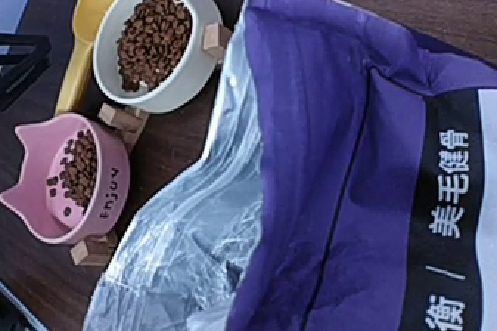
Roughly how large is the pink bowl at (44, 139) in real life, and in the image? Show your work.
True span: about 12.7 cm
Edge pixels: (51, 242), (82, 117)
Apparent span = sqrt((82 - 51)^2 + (242 - 117)^2) = 129 px
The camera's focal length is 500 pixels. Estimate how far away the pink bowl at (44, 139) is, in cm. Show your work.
Depth = focal length * true span / apparent span = 500 * 12.7 / 129 = 49.2 cm
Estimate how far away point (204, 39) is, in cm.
40.5
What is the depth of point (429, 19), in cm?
33.3
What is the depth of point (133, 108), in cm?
48.2
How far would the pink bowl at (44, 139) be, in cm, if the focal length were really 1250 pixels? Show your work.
Depth = focal length * true span / apparent span = 1250 * 12.7 / 129 = 123.1 cm
